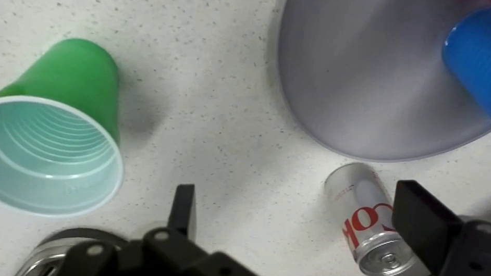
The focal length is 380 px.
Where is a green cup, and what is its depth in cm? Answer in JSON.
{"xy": [36, 152], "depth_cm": 27.0}
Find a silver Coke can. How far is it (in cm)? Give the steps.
Location: (360, 207)
Edges: (336, 169), (398, 274)
Apparent span = sqrt((398 - 336)**2 + (274 - 169)**2) = 122 px
Actual span ~ 11.5 cm
Depth = focal length * actual span / apparent span = 380 * 11.5 / 122 = 35.8 cm
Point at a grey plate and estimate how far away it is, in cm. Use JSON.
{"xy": [379, 101], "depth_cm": 35.1}
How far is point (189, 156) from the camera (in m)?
0.379
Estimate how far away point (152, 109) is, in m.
0.341
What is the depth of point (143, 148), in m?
0.369
